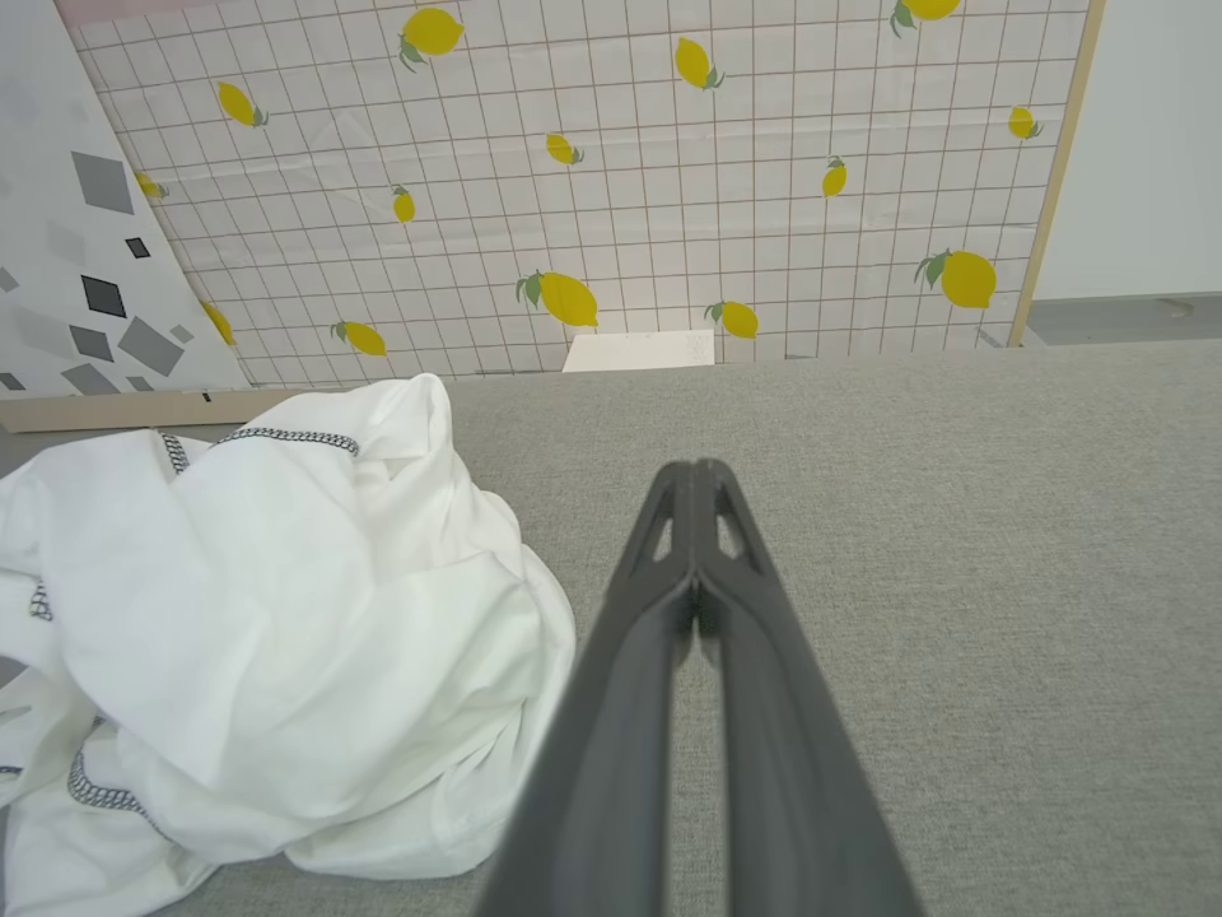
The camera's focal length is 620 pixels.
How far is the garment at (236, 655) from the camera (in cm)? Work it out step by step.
Actual size ~ 14.2 cm
Edge pixels: (210, 446), (262, 857)
Size in the image = sqrt((262 - 210)**2 + (857 - 446)**2) = 414 px
Distance = focal length * actual size / size in the image = 620 * 14.2 / 414 = 21.3 cm
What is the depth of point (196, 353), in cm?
101.6
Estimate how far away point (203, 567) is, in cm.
19.9
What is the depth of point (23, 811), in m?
0.199
